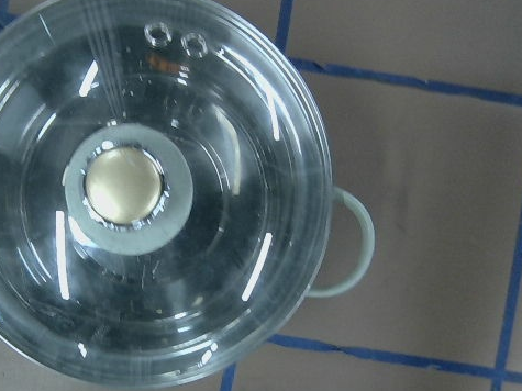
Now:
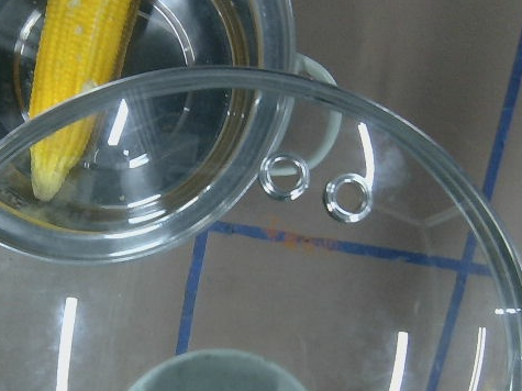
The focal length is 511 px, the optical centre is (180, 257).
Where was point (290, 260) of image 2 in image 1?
[322, 369]
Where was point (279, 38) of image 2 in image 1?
[313, 174]
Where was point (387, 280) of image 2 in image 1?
[419, 388]
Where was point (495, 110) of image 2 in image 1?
[512, 223]
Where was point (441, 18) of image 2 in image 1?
[454, 141]
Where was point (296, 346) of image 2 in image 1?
out of view
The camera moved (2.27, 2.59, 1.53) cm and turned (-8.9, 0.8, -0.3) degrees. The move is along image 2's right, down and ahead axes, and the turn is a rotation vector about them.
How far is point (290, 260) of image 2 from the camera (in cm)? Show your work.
Match in image 1: (322, 369)
Lens distortion: small
Without the rotation = (322, 369) rotated by (8.9, -0.8, 0.3) degrees = (311, 288)
Disparity in y = 288 − 260 = 28 px
Pixels from centre = 288 − 257 = 31 px
Depth = (focal length × move down − pixels from centre × move ahead) ÷ disparity = (511 × 2.59 − 31 × 1.53) ÷ 28 = (1323.49 − 47.43) ÷ 28 = 1276.06 ÷ 28 = 45.6 cm
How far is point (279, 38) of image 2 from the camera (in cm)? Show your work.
Match in image 1: (313, 174)
Lens distortion: small
Without the rotation = (313, 174) rotated by (8.9, -0.8, 0.3) degrees = (311, 91)
Disparity in y = 91 − 38 = 53 px
Pixels from centre = 91 − 257 = -166 px
Depth = (focal length × move down − pixels from centre × move ahead) ÷ disparity = (511 × 2.59 − (-166) × 1.53) ÷ 53 = (1323.49 − (-253.98)) ÷ 53 = 1577.47 ÷ 53 = 29.8 cm
